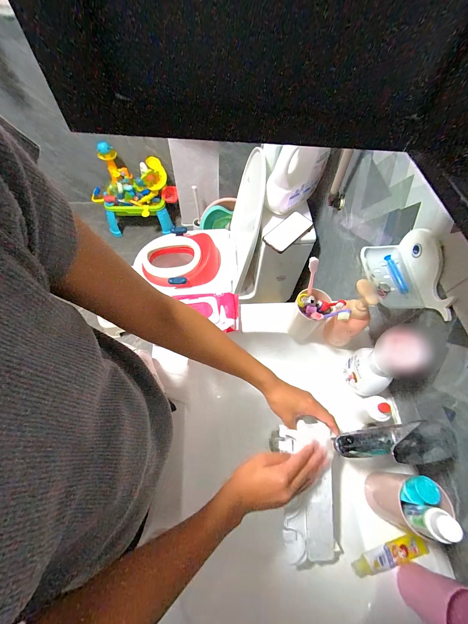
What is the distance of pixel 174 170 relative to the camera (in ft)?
4.61

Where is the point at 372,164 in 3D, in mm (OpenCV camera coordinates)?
(294, -314, 524)

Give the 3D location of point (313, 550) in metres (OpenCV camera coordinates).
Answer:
(0.131, 0.392, 0.406)

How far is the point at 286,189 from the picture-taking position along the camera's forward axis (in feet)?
2.17

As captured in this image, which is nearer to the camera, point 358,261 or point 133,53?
point 133,53

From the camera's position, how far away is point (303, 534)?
15.94 inches

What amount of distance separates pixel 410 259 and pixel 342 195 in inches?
12.14

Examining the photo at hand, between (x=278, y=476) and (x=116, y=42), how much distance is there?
1.517ft

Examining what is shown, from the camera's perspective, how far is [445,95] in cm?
18.7

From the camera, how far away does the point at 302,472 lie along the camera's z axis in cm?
35.9

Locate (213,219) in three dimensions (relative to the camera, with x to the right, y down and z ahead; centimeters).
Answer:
(-12.0, -55.0, 146.8)

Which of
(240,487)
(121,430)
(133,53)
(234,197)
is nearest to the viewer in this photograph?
(133,53)

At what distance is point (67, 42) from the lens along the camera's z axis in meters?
0.17

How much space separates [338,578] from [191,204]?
5.276 ft

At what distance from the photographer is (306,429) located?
1.364ft

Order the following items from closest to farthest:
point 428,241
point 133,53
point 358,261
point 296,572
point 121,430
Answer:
point 133,53 → point 121,430 → point 428,241 → point 296,572 → point 358,261

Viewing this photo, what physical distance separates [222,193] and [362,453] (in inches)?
54.05

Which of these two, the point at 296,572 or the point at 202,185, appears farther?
the point at 202,185

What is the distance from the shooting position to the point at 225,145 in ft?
3.71

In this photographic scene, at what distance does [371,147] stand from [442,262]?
0.24 m

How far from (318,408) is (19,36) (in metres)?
1.61

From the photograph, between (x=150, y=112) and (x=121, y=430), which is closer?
(x=150, y=112)

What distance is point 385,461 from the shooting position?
431mm
